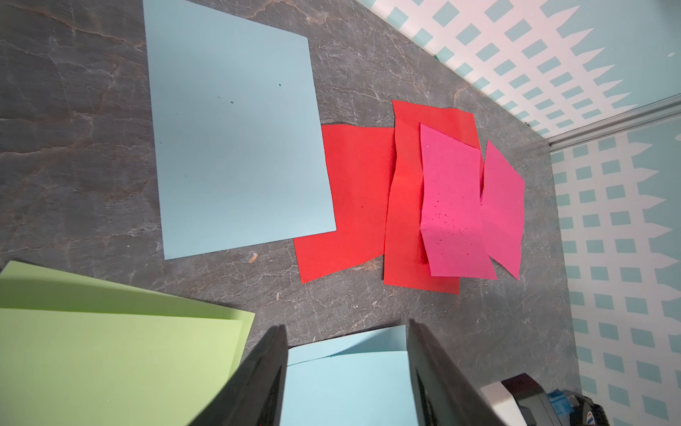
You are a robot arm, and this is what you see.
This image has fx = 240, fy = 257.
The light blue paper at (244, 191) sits 0.213 m from the camera.
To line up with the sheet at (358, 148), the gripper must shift right.
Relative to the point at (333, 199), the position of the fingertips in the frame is lower.
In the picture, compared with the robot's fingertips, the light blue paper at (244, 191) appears higher.
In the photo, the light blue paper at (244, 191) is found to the left of the gripper.
